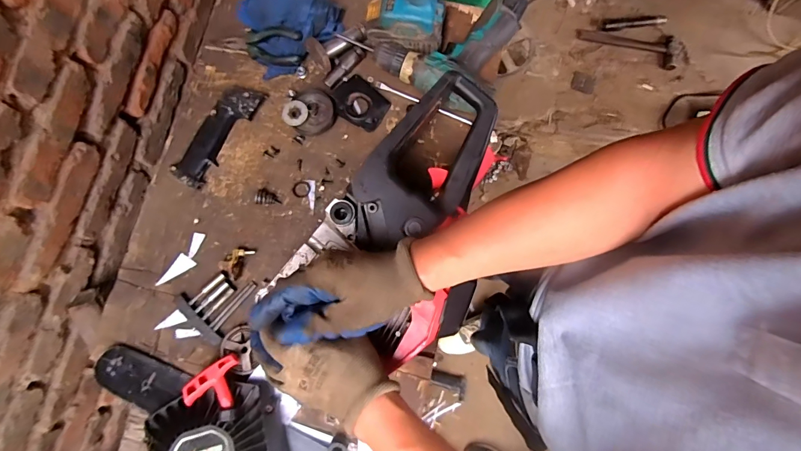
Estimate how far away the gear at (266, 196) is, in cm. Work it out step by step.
Endpoints: (254, 201), (281, 201)
Real size ≈ 4.0 cm
Apparent size = 281 − 254 = 27 px
Focal length ≈ 390 px
Distance from the camera = focal length × real size ÷ apparent size = 390 × 4.0 ÷ 27 = 57.8 cm
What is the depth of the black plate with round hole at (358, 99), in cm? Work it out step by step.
Endpoints: (333, 89), (381, 122)
Real size ≈ 9.0 cm
Apparent size = √((381 − 333)² + (122 − 89)²) = 58 px
Distance from the camera = focal length × real size ÷ apparent size = 390 × 9.0 ÷ 58 = 60.5 cm
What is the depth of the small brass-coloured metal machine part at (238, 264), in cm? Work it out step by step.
Endpoints: (253, 249), (232, 280)
Real size ≈ 5.4 cm
Apparent size = √((253 − 232)² + (280 − 249)²) = 37 px
Distance from the camera = focal length × real size ÷ apparent size = 390 × 5.4 ÷ 37 = 56.9 cm
